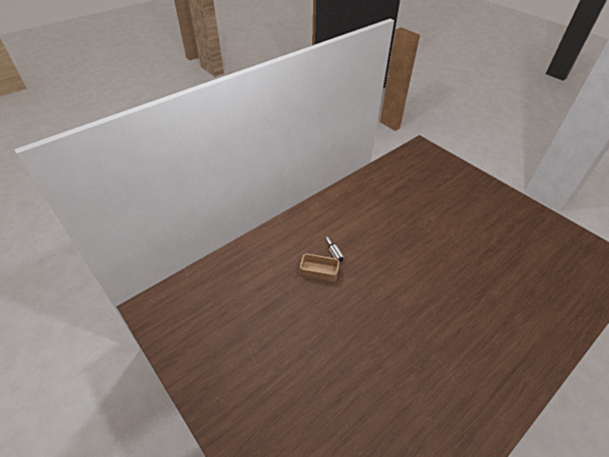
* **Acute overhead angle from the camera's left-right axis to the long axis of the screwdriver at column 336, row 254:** 67 deg
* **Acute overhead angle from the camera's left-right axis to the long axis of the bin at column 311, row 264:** 12 deg
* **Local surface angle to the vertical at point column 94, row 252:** 0 deg
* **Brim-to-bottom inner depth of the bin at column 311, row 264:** 3 cm
